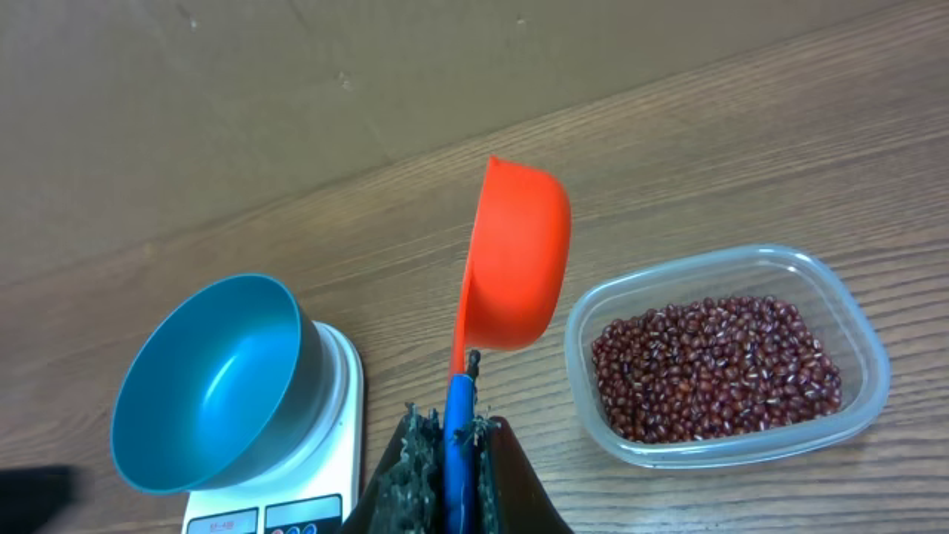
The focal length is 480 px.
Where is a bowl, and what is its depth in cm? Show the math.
Pixel: (756, 269)
Opposite edges: (703, 253), (748, 461)
Apparent span = √((748 − 703)² + (461 − 253)²) = 213 px
Actual span ≈ 12.2 cm
Depth = focal length × actual span / apparent span = 480 × 12.2 / 213 = 27.5 cm
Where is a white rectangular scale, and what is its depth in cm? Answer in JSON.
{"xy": [298, 499], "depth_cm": 36.1}
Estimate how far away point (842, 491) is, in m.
0.274
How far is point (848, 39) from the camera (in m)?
0.456
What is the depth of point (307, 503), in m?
0.357
